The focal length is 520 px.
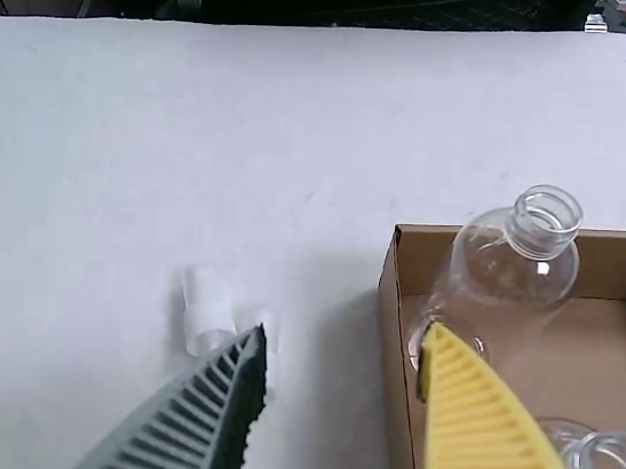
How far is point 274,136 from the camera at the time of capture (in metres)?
0.316

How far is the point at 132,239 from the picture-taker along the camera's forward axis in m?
0.268

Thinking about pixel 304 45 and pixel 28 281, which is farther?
pixel 304 45

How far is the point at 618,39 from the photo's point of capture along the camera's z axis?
0.381m

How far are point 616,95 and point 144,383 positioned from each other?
0.341 metres

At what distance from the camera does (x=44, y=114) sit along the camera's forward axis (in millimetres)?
308

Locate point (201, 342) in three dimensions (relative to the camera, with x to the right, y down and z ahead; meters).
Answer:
(-0.049, 0.048, 0.228)

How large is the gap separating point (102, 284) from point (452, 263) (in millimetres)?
167

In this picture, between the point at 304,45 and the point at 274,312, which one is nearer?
the point at 274,312

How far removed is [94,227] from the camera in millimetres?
270

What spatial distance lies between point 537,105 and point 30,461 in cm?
34.2

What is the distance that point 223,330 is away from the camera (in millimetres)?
228

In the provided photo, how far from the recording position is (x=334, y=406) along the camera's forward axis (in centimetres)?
23.4

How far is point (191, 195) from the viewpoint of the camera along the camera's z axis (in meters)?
0.287

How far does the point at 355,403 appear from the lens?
0.777 ft

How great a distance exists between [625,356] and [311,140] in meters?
0.200

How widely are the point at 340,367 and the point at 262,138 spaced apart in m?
0.146

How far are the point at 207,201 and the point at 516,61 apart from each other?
23.2cm

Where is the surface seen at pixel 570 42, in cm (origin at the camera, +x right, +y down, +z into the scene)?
(18.1, -13.5, 37.4)

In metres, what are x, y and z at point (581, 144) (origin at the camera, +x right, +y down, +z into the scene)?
(0.166, -0.056, 0.330)
